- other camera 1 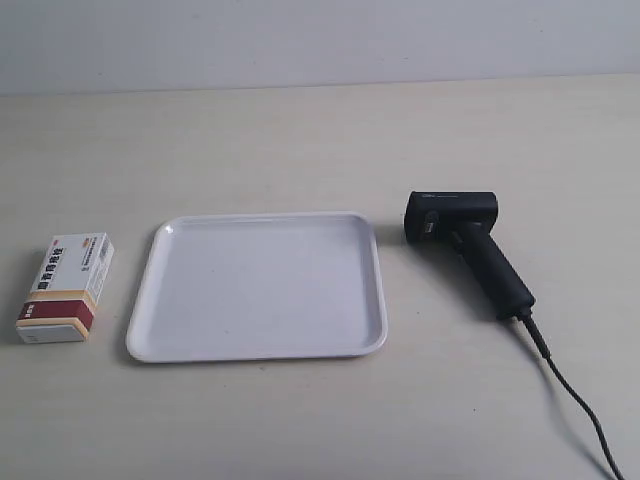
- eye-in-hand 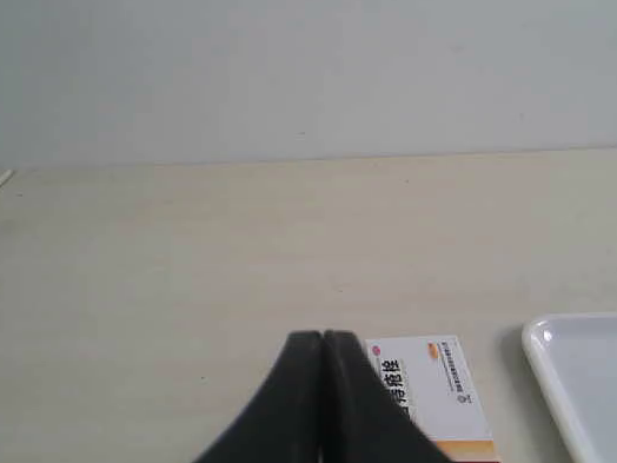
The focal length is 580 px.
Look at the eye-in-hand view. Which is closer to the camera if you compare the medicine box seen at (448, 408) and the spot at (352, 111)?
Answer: The medicine box seen at (448, 408) is the nearer one.
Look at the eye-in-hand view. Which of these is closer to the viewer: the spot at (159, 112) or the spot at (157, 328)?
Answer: Going with the spot at (157, 328).
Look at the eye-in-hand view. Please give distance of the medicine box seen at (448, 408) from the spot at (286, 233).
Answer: roughly 26.9 centimeters
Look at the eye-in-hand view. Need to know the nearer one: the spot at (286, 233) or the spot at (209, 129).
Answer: I'd say the spot at (286, 233).
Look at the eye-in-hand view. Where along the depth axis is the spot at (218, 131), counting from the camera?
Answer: The depth is 67.2 centimeters.
